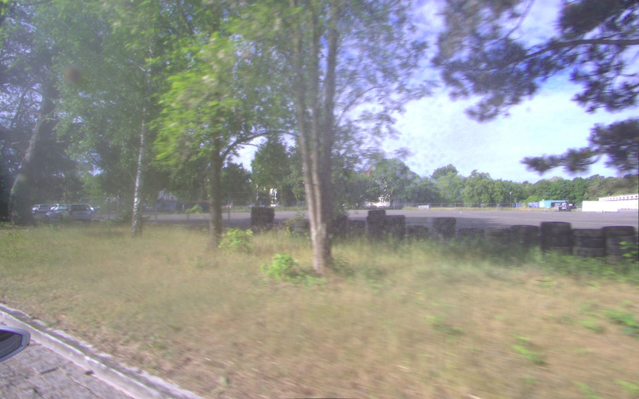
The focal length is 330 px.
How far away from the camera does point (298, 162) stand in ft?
31.3

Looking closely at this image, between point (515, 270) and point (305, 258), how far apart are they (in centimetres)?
393

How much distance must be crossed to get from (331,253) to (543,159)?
4.97m

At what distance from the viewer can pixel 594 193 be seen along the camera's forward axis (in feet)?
20.5

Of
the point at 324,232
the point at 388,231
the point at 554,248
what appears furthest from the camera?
the point at 388,231

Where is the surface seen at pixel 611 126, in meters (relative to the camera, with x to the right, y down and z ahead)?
(5.10, -1.32, 5.71)

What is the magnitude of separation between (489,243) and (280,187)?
18.3 feet

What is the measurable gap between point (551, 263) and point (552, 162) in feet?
6.64

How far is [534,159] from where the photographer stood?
22.4 ft

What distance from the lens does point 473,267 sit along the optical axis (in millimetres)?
5901

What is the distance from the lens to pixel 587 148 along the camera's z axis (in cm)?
641

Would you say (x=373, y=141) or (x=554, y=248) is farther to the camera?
(x=554, y=248)

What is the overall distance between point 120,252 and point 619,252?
11.8 metres

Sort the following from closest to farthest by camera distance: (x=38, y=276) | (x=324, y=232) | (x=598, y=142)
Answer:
(x=324, y=232) < (x=38, y=276) < (x=598, y=142)

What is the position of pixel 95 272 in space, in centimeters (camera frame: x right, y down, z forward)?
(-409, 117, 594)

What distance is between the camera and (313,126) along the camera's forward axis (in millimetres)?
5906

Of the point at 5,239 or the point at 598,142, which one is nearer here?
the point at 598,142

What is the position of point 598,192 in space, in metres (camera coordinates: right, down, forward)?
(5.28, -0.24, 6.19)

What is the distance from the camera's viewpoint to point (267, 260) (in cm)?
717

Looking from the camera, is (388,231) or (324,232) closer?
(324,232)

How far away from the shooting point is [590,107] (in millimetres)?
6216

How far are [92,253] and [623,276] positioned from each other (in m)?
10.8

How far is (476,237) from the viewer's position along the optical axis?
8.34 m
